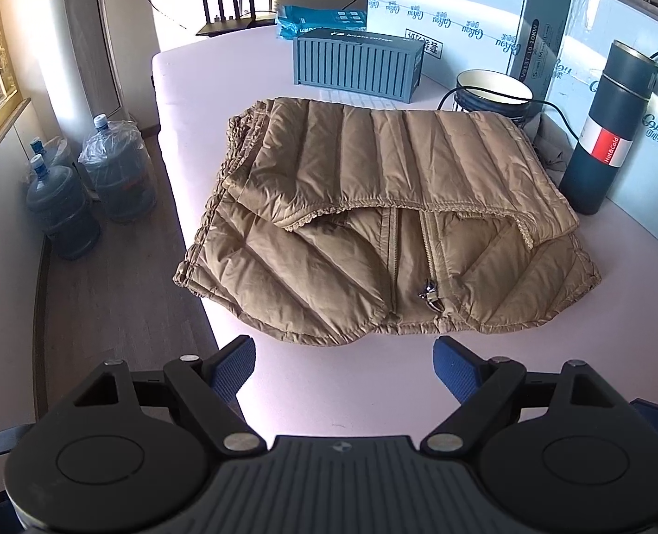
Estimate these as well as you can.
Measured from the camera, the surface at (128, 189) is 48.5 inches away.
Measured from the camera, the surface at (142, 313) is 41.3 inches away.
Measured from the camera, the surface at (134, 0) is 54.1 inches away.
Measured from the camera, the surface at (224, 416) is 2.8 inches away.
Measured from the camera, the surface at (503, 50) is 16.1 inches away.
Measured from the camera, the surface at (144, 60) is 66.8 inches away.
